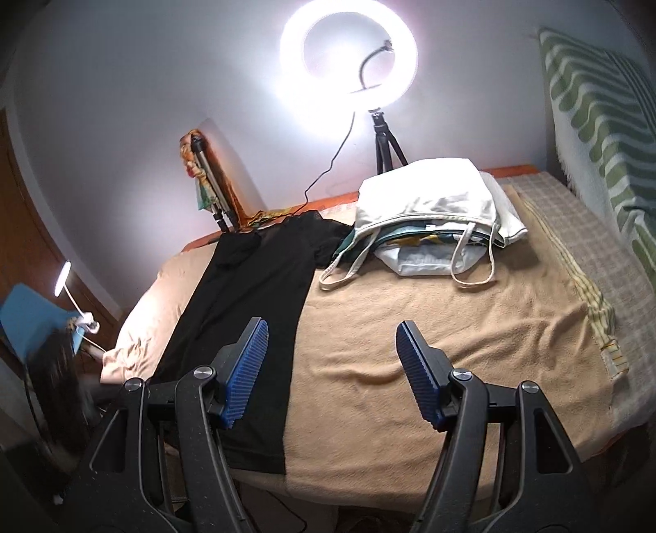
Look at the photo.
<question>Identify the one closer to the camera: the point at column 265, row 154 or the point at column 199, row 325.</question>
<answer>point at column 199, row 325</answer>
<question>does the point at column 409, row 89 exceed 26 centimetres in distance from the camera</question>
<answer>Yes.</answer>
<question>Tell me whether the point at column 333, row 186 is closer to the camera than the point at column 470, row 194.</question>
<answer>No.</answer>
<question>Which one's further back, the point at column 296, row 456 or the point at column 320, row 237?</question>
<answer>point at column 320, row 237</answer>
<question>Estimate the true distance between the point at column 333, row 186 and the point at column 296, row 456. [centimetres] Leave out the unit.</question>
<answer>61.9</answer>
<question>what is distance between the point at column 320, row 237 and the point at column 470, row 194
[centimetres] Leave out the unit.</question>
<answer>29.3</answer>
<question>Give the 3D distance separating the point at column 409, row 89 and the point at column 199, row 325. [centimetres] Leave out the unit.</question>
<answer>66.6</answer>
